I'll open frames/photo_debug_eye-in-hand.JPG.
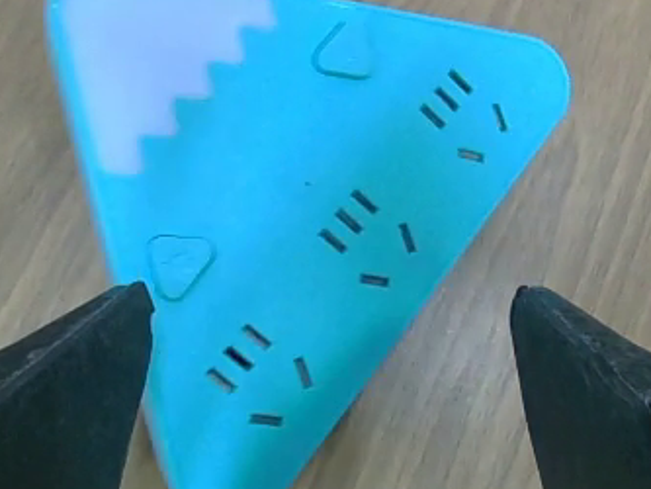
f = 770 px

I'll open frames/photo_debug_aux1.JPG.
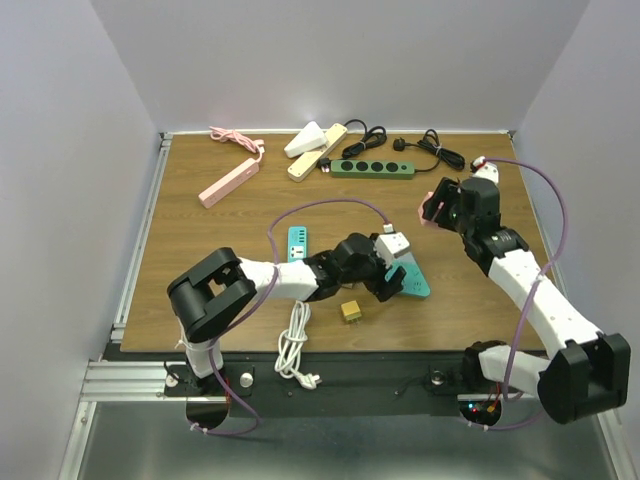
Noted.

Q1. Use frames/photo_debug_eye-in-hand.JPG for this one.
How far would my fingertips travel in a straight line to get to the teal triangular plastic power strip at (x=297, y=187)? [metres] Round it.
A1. 0.04m

